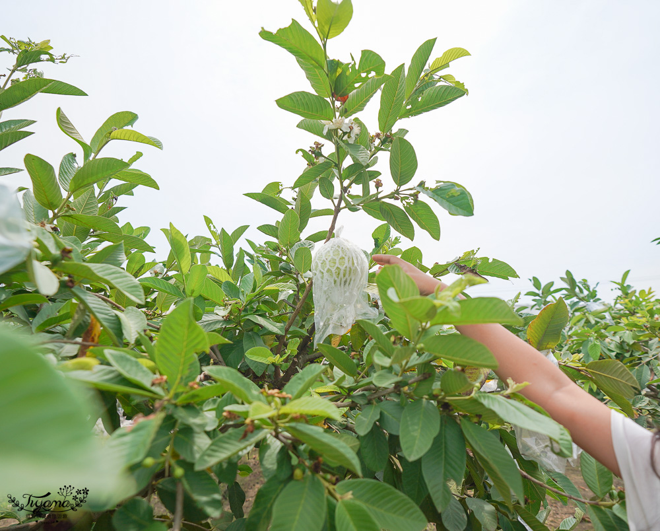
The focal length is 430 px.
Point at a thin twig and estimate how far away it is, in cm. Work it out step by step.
Location: (564, 493)
Edges: (518, 471), (615, 504)
Span in pixels = sqrt((615 - 518)^2 + (504 - 471)^2) = 102 px
Physical span ≈ 18.4 cm
Distance from the camera = focal length * physical span / span in pixels = 430 * 18.4 / 102 = 77.6 cm
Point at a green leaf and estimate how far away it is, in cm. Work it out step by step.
Location: (444, 461)
Edges: (436, 508), (451, 419)
Span in pixels = sqrt((451 - 436)^2 + (508 - 419)^2) = 90 px
Physical span ≈ 12.4 cm
Distance from the camera = focal length * physical span / span in pixels = 430 * 12.4 / 90 = 59.2 cm
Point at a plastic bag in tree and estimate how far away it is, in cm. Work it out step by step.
Location: (339, 288)
Edges: (336, 334), (340, 228)
Span in pixels = sqrt((340 - 336)^2 + (334 - 228)^2) = 106 px
Physical span ≈ 20.4 cm
Distance from the camera = focal length * physical span / span in pixels = 430 * 20.4 / 106 = 82.8 cm
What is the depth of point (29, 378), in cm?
27.2
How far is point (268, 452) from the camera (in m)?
0.546
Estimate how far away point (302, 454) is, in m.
0.537
